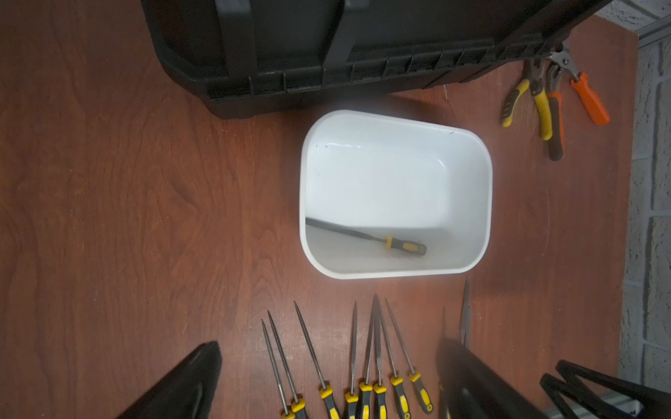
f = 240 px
Do you know how far the fingertips are from the white storage box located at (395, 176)? No need to be exact.
Answer: The gap between the jaw tips and the white storage box is about 271 mm.
Given the gripper's current pointing direction, how far ahead of the fingertips is the black toolbox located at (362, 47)? No need to be exact.
Answer: Moving straight along its axis, the tool tip reaches the level of the black toolbox after 163 mm.
Give the lateral move that would center the gripper on the black toolbox. No need to be exact.
Answer: The left/right displacement of the black toolbox relative to the tool tip is 25 mm to the right.
Vertical offset of the black toolbox w.r.t. gripper axis, tool frame. No need to be exact.
Answer: For the arm to point straight at the black toolbox, its up/down shift in the gripper's own frame is 115 mm up.
